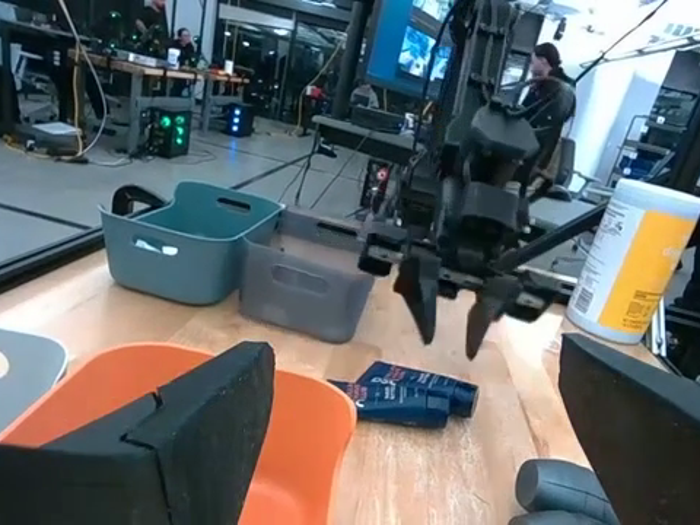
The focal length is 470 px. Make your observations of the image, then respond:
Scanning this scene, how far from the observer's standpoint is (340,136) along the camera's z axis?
1390 millimetres

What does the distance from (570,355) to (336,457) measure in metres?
0.19

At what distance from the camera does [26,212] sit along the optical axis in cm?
295.1

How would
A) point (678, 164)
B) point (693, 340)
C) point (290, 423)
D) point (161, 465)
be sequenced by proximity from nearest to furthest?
point (161, 465) → point (290, 423) → point (678, 164) → point (693, 340)

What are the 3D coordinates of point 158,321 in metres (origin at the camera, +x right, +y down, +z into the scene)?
(-0.182, 0.056, 0.456)

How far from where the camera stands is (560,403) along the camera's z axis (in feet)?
1.51

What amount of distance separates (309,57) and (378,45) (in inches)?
155.43

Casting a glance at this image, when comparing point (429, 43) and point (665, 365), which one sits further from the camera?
point (429, 43)

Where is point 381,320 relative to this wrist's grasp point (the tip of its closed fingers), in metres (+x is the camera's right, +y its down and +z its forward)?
(0.023, 0.048, 0.450)

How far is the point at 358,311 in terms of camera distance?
46.6 centimetres

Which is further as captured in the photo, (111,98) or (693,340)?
(111,98)

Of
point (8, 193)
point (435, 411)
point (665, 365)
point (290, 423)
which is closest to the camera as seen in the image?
point (290, 423)

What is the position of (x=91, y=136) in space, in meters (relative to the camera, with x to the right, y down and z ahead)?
(-2.475, -1.207, 4.613)

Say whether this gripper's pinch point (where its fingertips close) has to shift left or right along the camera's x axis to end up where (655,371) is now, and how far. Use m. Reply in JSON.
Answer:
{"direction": "right", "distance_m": 0.040}

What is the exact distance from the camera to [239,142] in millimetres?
5215

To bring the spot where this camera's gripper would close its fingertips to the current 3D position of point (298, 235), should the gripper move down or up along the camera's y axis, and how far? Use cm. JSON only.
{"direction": "up", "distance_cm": 5.9}

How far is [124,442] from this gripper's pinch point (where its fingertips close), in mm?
65

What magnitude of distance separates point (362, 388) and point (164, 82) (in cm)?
492.5

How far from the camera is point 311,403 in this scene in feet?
0.91

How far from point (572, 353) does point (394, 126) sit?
53.86 inches

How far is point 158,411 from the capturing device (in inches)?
2.72

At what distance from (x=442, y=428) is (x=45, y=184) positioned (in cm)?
388.5

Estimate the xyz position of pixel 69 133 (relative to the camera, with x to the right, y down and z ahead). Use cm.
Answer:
(-239.7, -110.3, 412.3)

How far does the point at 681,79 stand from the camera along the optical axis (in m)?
3.45

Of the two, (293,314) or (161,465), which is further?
(293,314)

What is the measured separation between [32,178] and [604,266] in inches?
157.28

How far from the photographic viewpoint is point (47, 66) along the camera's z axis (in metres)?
4.29
